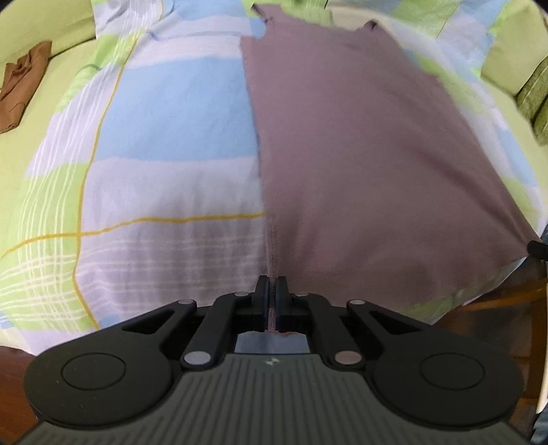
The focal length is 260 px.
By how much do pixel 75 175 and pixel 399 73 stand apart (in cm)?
39.5

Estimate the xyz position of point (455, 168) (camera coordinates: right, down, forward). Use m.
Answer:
(0.197, -0.063, 0.226)

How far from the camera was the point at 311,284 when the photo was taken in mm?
157

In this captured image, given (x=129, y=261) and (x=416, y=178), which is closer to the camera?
(x=129, y=261)

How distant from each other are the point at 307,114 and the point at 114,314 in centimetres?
21.7

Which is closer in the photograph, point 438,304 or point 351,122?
point 438,304

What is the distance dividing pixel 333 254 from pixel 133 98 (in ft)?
0.69

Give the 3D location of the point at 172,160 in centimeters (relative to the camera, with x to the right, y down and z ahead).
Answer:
(-7.2, -4.6, 16.5)

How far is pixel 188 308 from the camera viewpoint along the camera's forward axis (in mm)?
88

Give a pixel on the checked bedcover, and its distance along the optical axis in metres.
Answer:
[164, 144], 0.168 metres

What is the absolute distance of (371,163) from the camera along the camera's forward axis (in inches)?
7.79

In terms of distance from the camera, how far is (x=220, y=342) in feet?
0.22

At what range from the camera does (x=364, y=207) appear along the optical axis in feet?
0.58

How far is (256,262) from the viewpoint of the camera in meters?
0.16

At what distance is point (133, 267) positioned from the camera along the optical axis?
133mm

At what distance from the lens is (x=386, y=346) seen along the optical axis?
0.06m

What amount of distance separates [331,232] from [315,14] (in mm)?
391
